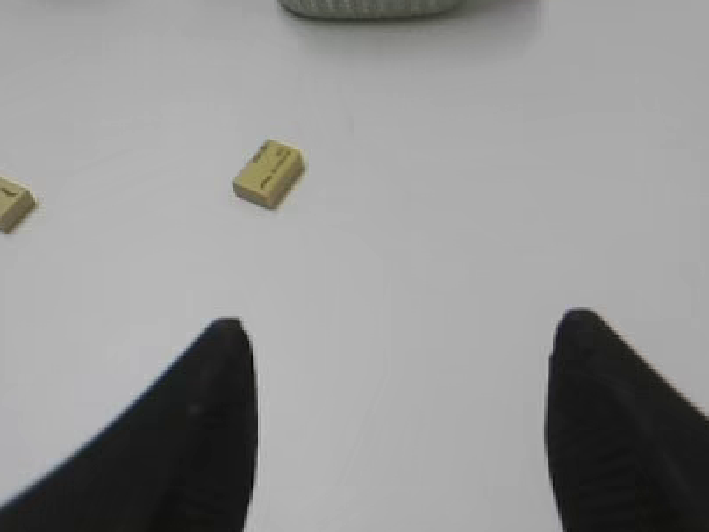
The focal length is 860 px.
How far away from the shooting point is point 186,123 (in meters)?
0.455

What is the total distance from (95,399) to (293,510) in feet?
0.321

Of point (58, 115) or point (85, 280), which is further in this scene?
point (58, 115)

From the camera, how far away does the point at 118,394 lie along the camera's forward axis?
0.372 meters

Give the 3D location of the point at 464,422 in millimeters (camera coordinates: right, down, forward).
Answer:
(44, 63, 351)

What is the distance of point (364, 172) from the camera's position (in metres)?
0.428

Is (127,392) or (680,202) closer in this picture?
(127,392)

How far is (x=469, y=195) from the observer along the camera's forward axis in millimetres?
414

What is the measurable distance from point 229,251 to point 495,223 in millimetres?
126

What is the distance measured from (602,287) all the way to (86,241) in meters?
0.240

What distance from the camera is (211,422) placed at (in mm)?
98

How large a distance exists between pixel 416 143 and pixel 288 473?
0.178m

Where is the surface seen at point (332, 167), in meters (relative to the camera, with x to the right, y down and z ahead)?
(-0.011, -0.049, 0.432)

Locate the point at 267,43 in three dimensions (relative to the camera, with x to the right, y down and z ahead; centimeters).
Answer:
(-4.9, -12.7, 48.6)

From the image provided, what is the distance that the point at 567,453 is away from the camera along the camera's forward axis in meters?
0.110

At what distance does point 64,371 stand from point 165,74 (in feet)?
0.588

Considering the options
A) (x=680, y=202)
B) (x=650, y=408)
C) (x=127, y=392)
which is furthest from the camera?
(x=680, y=202)

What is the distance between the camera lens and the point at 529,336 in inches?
14.55

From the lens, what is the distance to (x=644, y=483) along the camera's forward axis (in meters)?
0.082

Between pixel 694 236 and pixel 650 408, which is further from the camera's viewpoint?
pixel 694 236

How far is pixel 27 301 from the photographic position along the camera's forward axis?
402mm

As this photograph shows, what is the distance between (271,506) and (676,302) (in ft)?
0.626

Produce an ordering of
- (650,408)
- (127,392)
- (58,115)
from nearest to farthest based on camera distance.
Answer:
(650,408) < (127,392) < (58,115)
